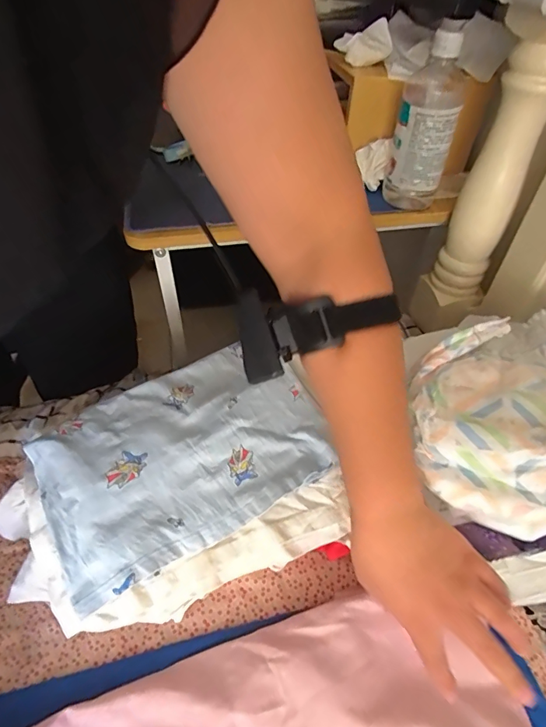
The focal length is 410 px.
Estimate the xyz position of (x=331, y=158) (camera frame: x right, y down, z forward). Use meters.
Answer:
(0.035, -0.122, 0.246)

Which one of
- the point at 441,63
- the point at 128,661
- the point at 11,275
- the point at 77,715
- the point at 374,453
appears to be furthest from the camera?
the point at 441,63

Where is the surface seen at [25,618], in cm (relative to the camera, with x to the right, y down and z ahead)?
(-24.3, 25.0, 40.4)

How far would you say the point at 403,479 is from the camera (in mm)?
284

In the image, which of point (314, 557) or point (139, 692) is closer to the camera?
point (139, 692)

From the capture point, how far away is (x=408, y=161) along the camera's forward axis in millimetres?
501

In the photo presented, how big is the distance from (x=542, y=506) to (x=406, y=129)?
42.2 cm

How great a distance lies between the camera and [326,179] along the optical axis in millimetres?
248

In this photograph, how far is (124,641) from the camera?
1.274 ft

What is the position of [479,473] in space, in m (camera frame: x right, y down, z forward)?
(0.162, 0.086, 0.323)

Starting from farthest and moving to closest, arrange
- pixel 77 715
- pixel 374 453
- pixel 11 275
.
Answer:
pixel 77 715
pixel 374 453
pixel 11 275

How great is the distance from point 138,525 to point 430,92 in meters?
0.548

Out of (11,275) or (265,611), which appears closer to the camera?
(11,275)

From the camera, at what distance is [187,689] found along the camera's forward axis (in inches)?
13.68

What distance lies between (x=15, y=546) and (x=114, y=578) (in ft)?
0.706

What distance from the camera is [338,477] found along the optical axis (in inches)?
15.57

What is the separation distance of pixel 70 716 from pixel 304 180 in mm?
445

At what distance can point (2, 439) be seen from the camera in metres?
0.554

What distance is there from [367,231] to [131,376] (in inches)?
18.22

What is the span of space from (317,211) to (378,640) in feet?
1.179

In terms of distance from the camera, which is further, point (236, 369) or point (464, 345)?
point (236, 369)

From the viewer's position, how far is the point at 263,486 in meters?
0.372

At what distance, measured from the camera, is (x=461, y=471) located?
1.076 ft
